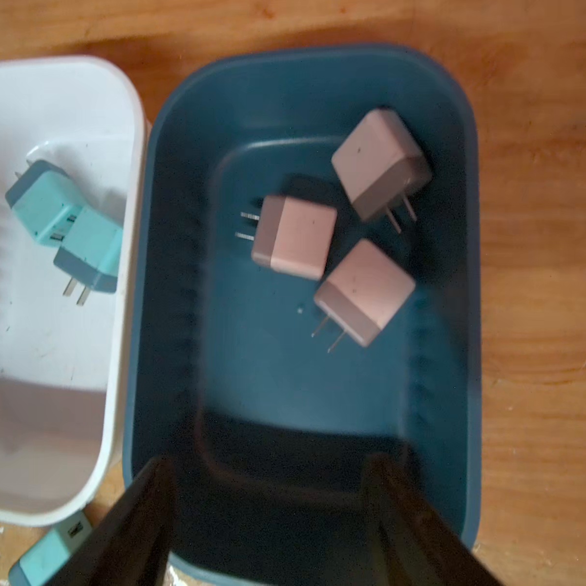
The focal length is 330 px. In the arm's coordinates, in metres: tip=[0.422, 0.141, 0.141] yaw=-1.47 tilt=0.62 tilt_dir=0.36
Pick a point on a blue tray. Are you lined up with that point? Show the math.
Blue tray: at (270, 416)
Going straight down, the gripper lands at: (304, 395)
Error right in the image ≈ -0.023 m
Error up in the image ≈ -0.014 m
Image right, in the arm's axes = (cos(yaw), sin(yaw)) = (cos(-1.47), sin(-1.47)) = (0.101, -0.995)
Image up, in the arm's axes = (-sin(yaw), cos(yaw)) = (0.995, 0.101)
Move = error right × image right + error up × image up = -0.023 × (0.101, -0.995) + (-0.014) × (0.995, 0.101) = (-0.016, 0.021) m
New position = tip + move = (0.422, 0.141) + (-0.016, 0.021) = (0.406, 0.162) m
Length of the move = √((-0.016)² + 0.021²) = 0.026 m
Lined up (within 0.02 m)? 0.026 ≥ 0.02, so no
